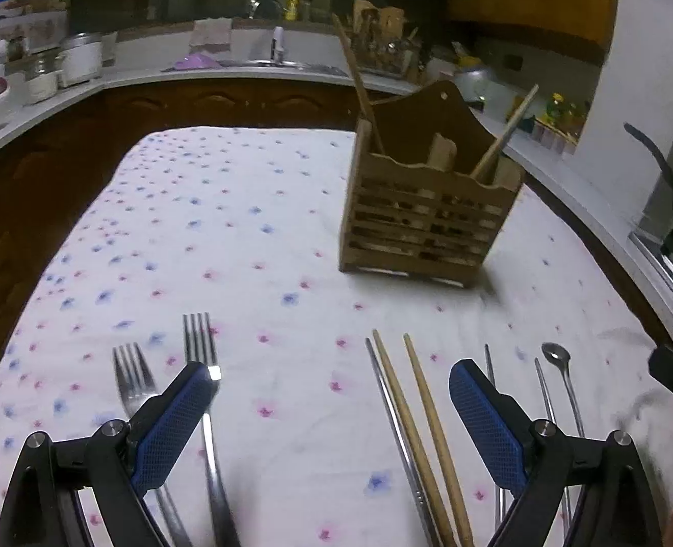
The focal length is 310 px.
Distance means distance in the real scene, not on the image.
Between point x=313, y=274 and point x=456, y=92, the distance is 0.218 m.
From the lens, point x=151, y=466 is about 0.061 m away.
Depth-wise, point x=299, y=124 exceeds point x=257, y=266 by 0.914 m.
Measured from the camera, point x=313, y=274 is 0.284 m away.
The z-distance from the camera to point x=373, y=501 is 0.149 m.
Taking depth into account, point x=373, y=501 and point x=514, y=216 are 0.483 m apart.
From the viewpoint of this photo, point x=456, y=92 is 0.240 m away.
